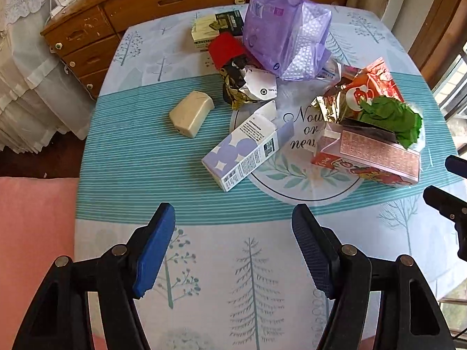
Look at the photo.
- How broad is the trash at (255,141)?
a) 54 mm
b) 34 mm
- a)
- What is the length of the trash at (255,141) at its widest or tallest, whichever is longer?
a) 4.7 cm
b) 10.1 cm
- b)
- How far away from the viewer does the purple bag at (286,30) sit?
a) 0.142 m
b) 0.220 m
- b)
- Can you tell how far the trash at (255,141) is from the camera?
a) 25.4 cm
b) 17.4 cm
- a)
